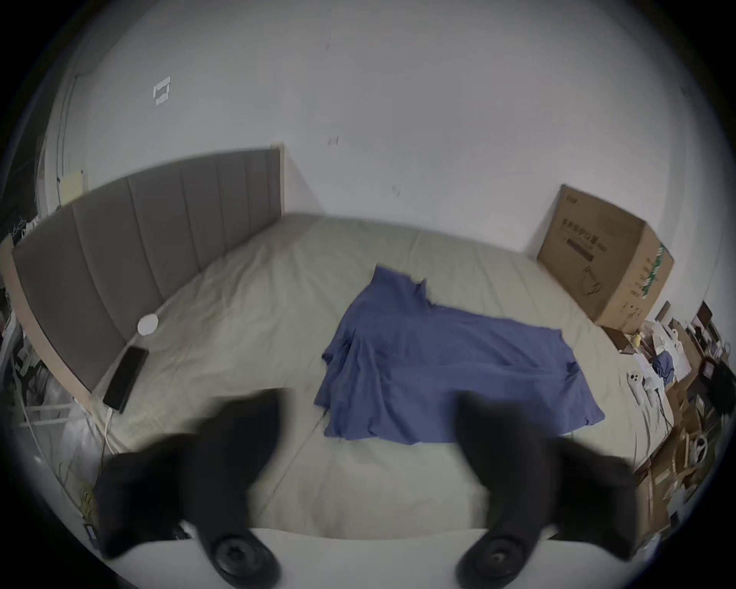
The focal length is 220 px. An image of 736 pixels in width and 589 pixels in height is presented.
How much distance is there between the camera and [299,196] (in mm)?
1047

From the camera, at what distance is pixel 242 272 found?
0.55m

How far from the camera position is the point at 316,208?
108.1cm

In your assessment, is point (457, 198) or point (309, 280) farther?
point (457, 198)

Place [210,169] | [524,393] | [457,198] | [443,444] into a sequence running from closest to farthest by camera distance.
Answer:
[443,444] < [524,393] < [210,169] < [457,198]

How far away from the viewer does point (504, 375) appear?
367 millimetres

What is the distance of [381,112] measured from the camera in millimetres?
771

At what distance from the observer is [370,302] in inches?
19.85

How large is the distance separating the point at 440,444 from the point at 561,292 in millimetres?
930

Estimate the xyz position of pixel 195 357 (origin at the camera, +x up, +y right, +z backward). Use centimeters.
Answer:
(-11.7, -32.5, -31.4)

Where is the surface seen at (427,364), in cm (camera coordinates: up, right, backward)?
(-12.6, 10.9, -38.0)

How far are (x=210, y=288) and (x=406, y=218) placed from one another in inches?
36.54

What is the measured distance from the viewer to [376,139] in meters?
0.85

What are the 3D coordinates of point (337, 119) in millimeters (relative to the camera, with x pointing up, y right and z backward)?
(833, -148, -805)

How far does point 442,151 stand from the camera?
84.3cm

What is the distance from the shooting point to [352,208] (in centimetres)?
106.7

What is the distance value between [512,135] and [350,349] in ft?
3.92

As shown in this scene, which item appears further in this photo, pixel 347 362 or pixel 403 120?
pixel 403 120

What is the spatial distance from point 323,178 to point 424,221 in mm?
564

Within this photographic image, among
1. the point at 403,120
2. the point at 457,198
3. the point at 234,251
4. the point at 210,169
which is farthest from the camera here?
the point at 457,198

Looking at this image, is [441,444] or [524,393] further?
[524,393]

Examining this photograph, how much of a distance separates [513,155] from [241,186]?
48.36 inches

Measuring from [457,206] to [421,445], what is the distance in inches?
41.76
